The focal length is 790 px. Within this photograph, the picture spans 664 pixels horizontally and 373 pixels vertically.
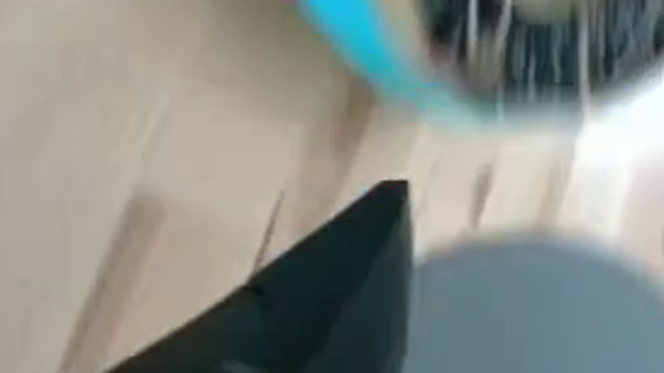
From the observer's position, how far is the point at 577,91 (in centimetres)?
19.3

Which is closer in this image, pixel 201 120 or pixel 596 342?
pixel 201 120

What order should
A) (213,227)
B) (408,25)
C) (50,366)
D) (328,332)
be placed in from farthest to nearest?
(213,227), (50,366), (408,25), (328,332)

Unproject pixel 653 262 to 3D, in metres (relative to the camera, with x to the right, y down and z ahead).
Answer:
(0.159, 0.038, 0.380)

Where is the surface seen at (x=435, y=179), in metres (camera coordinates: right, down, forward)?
(0.039, -0.003, 0.296)

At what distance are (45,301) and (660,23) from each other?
0.567 ft

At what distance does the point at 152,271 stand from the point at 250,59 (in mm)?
68

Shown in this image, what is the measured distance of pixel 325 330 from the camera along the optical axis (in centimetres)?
6.9

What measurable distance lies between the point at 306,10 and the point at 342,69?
2.3cm

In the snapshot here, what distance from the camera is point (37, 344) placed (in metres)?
0.22

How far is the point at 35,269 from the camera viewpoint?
22.1 cm

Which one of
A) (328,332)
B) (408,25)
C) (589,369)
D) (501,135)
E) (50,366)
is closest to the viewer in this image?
(328,332)

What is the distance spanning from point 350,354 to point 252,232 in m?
0.18

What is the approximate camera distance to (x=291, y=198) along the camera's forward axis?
10.29 inches

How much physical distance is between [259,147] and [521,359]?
146 mm

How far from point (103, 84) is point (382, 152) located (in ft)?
0.32

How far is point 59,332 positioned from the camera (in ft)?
0.74

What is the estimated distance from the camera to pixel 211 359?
0.216 feet

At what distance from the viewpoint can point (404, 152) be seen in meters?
0.29

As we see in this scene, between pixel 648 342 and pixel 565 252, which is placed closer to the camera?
pixel 565 252

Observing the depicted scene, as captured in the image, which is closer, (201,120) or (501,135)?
(201,120)

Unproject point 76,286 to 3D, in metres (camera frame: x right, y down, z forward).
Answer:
(-0.064, 0.025, 0.227)

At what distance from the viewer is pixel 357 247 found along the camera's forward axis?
0.09 m
